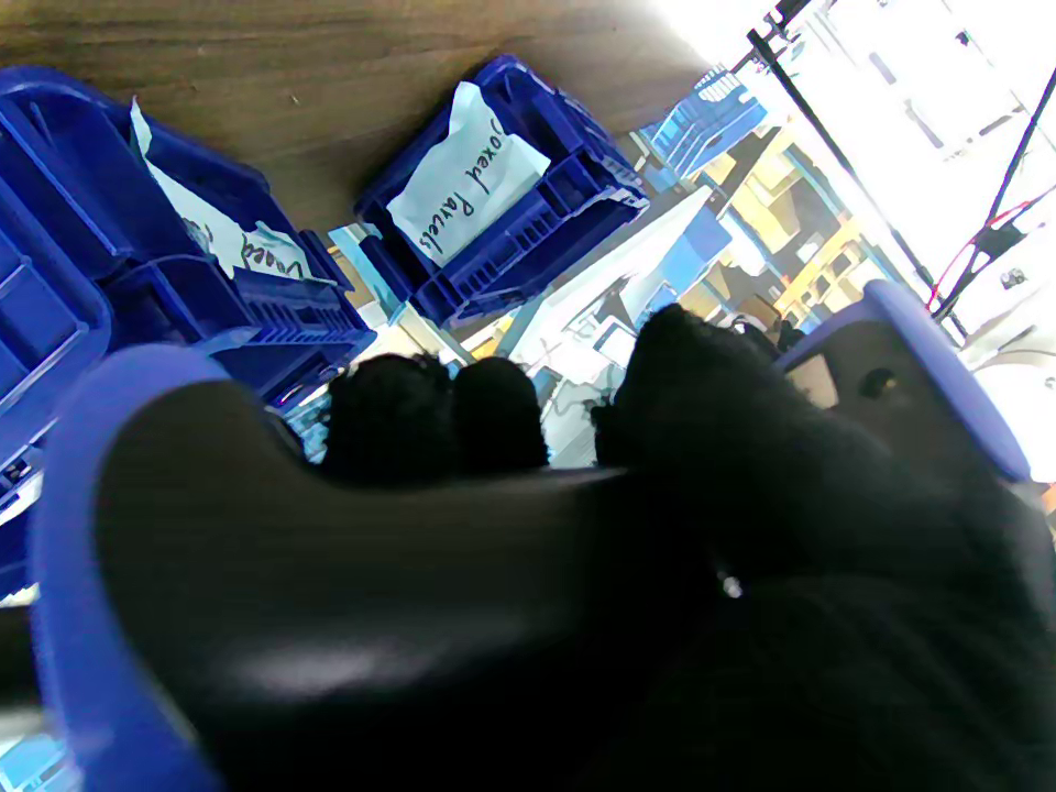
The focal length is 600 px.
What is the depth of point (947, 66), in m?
2.698
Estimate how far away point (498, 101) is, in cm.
48.6
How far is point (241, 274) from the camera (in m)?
0.275
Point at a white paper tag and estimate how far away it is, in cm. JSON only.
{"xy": [482, 168], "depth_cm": 49.5}
